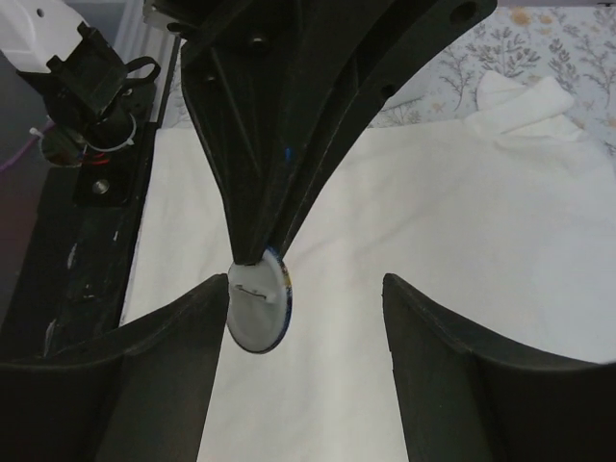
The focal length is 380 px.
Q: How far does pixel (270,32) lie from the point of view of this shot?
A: 12.7 cm.
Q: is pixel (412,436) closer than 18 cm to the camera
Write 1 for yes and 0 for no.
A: 1
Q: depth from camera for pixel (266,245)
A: 14.5 cm.
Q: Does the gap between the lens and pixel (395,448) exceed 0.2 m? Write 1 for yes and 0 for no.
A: 1
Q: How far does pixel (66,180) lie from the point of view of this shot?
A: 46.9 cm.
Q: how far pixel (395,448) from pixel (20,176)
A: 53.7 cm.
